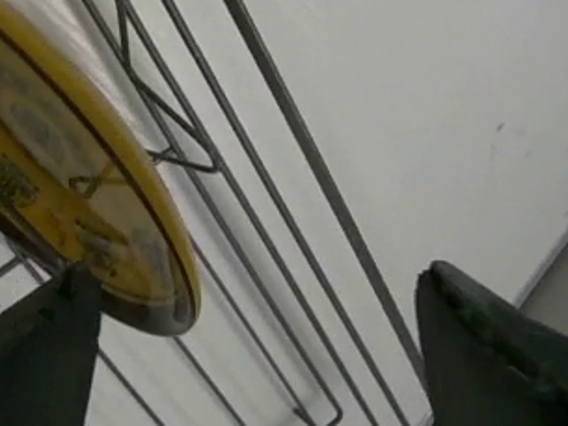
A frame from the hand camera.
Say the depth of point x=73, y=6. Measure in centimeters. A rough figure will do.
28 cm
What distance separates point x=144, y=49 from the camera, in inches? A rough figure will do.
12 in
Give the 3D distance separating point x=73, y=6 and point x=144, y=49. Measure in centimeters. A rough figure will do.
3 cm
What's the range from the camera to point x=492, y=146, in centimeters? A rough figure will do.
43 cm
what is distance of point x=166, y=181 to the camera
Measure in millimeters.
330 mm
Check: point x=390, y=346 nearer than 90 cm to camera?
yes
